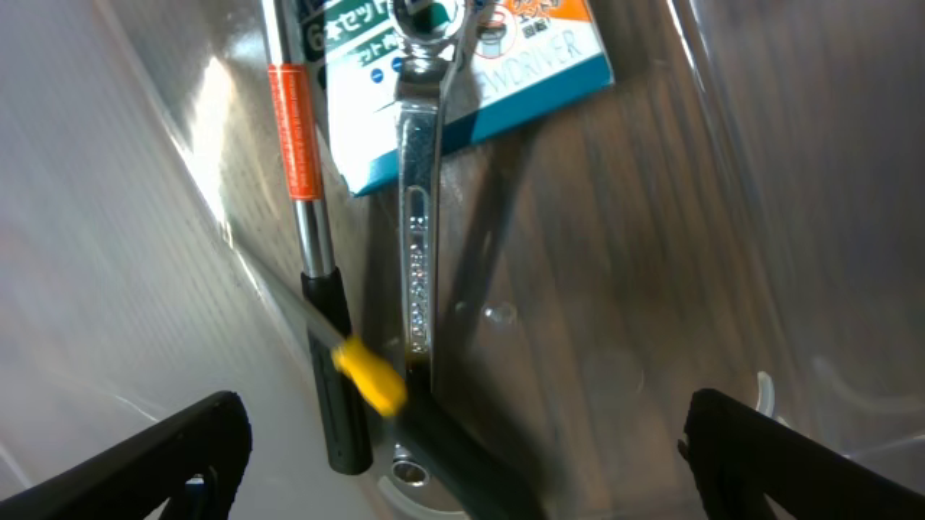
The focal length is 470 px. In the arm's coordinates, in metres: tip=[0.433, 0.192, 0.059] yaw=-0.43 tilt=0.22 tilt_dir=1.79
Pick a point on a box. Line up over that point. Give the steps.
Box: pixel (535, 67)
Where the gripper would land: (485, 307)
Error right in the picture ≈ 0.013 m
Error up in the picture ≈ 0.074 m
Picture right, in the arm's axes = (cos(yaw), sin(yaw)) = (cos(-0.43), sin(-0.43)) = (0.909, -0.417)
Picture up, in the arm's axes = (-sin(yaw), cos(yaw)) = (0.417, 0.909)
Move = error right × picture right + error up × picture up = 0.013 × (0.909, -0.417) + 0.074 × (0.417, 0.909) = (0.043, 0.062) m
Target = tip + move = (0.433, 0.192) + (0.043, 0.062) = (0.476, 0.254) m
Length of the move = √(0.043² + 0.062²) = 0.075 m
Lined up to begin with (within 0.02 m)? 0.075 ≥ 0.02, so no
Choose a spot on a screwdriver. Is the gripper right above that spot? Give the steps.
Screwdriver: pixel (323, 283)
Where the gripper would land: (485, 307)
Error right in the picture ≈ -0.047 m
Error up in the picture ≈ 0.015 m
Picture right, in the arm's axes = (cos(yaw), sin(yaw)) = (cos(-0.43), sin(-0.43)) = (0.909, -0.417)
Picture up, in the arm's axes = (-sin(yaw), cos(yaw)) = (0.417, 0.909)
Move = error right × picture right + error up × picture up = -0.047 × (0.909, -0.417) + 0.015 × (0.417, 0.909) = (-0.036, 0.033) m
Target = tip + move = (0.433, 0.192) + (-0.036, 0.033) = (0.397, 0.225) m
Length of the move = √((-0.036)² + 0.033²) = 0.049 m
Lined up (within 0.02 m)? 0.049 ≥ 0.02, so no
